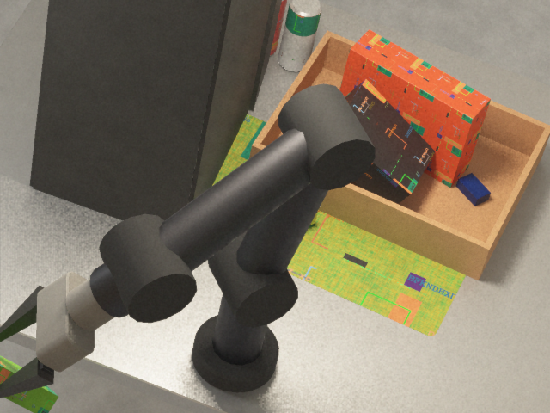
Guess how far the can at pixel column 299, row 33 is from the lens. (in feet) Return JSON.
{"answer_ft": 11.5}
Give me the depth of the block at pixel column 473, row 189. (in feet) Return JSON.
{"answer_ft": 11.3}
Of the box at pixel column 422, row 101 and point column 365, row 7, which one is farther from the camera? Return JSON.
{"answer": "point column 365, row 7"}
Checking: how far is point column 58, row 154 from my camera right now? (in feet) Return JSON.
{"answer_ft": 10.7}
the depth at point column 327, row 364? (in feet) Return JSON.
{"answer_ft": 10.5}
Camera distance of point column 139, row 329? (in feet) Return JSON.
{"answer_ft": 10.4}
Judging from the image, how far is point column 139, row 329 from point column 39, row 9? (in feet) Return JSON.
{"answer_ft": 2.2}
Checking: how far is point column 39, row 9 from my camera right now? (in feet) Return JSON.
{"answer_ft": 11.8}
